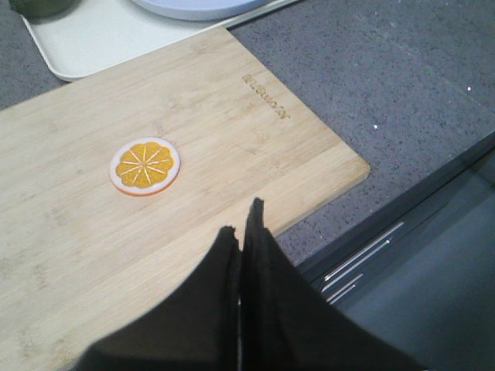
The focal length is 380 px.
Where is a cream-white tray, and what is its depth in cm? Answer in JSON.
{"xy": [102, 34], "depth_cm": 43.7}
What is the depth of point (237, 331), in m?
0.09
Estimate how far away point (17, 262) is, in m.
0.27
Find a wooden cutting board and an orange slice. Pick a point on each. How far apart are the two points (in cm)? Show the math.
Wooden cutting board: at (93, 254), depth ≈ 27.5 cm
Orange slice: at (145, 165), depth ≈ 31.5 cm
Difference across the image ≈ 6.9 cm
Depth difference = 31.5 − 27.5 = 4.0 cm
Distance = √(difference across the image² + depth difference²) = √(6.9² + 4.0²) = 8.0 cm
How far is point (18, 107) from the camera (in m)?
0.35
